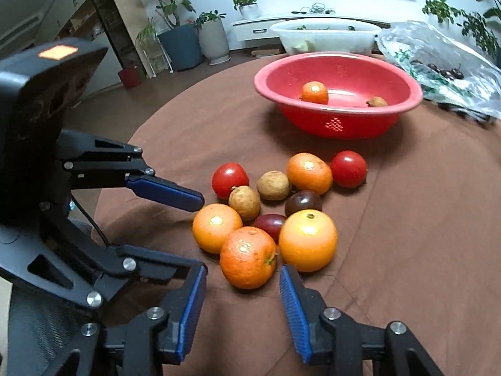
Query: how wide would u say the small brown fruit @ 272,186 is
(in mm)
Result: 27 millimeters
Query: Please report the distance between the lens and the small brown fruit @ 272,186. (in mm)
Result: 177 millimeters
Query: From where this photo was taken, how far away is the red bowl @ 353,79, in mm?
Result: 258 millimeters
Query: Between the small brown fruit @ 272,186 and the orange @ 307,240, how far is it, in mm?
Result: 63 millimeters
